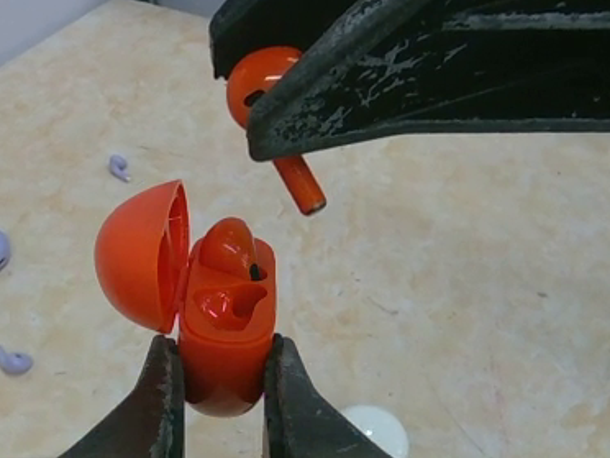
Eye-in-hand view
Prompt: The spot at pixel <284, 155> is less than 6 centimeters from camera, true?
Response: No

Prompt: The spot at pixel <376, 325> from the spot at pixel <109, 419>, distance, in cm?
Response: 39.4 centimeters

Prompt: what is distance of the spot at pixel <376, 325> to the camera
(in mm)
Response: 476 millimeters

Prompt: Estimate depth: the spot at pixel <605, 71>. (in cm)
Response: 12.2 centimeters

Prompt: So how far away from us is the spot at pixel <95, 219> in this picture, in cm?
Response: 53.6 centimeters

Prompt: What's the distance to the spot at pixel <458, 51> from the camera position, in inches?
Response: 4.3 inches

